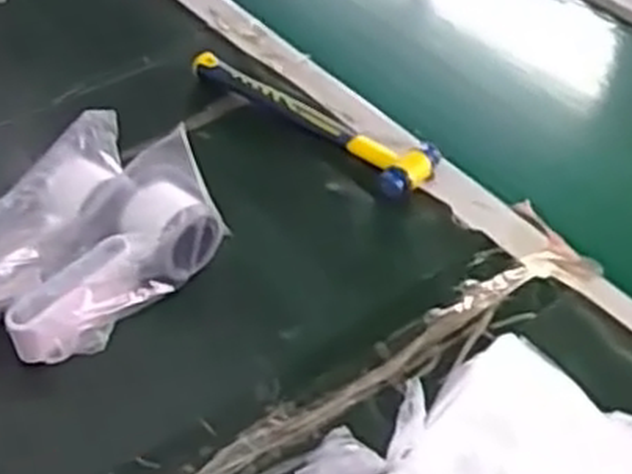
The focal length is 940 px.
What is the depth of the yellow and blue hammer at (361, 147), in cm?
80.4
